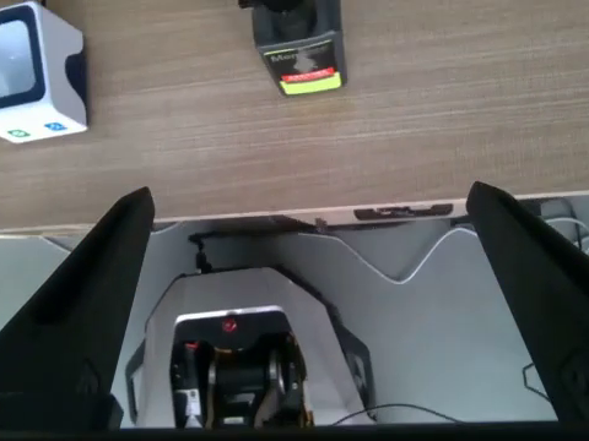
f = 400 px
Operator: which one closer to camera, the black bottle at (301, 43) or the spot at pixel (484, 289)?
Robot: Between the black bottle at (301, 43) and the spot at pixel (484, 289), the one that comes first in depth is the black bottle at (301, 43).
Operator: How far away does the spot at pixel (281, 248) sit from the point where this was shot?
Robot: The photo places the spot at pixel (281, 248) at a depth of 1064 millimetres.
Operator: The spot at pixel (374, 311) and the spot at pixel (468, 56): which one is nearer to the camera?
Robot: For the spot at pixel (374, 311) versus the spot at pixel (468, 56), closer to the camera is the spot at pixel (468, 56).
